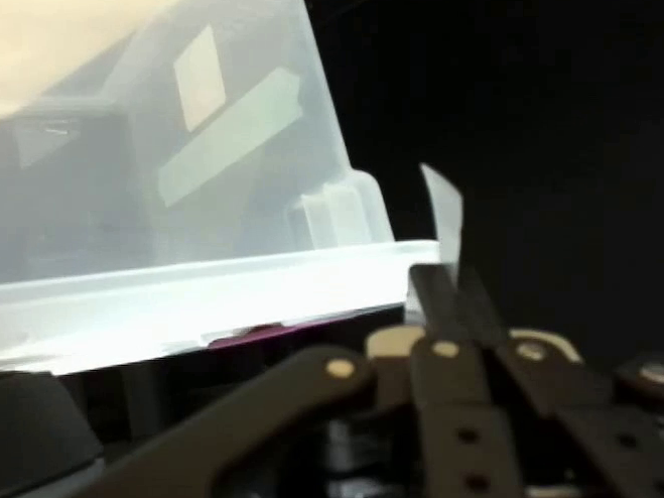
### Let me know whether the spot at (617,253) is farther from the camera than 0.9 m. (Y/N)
N.

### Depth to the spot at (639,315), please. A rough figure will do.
0.53 m.

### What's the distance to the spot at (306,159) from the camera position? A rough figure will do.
0.27 m.

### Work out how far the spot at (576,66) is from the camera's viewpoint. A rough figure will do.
0.55 m.

